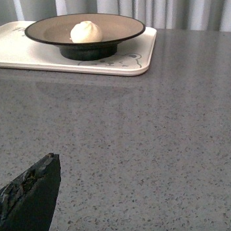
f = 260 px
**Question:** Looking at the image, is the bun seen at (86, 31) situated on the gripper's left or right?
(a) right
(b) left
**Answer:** b

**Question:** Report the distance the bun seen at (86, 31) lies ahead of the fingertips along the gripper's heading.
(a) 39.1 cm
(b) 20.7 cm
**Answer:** a

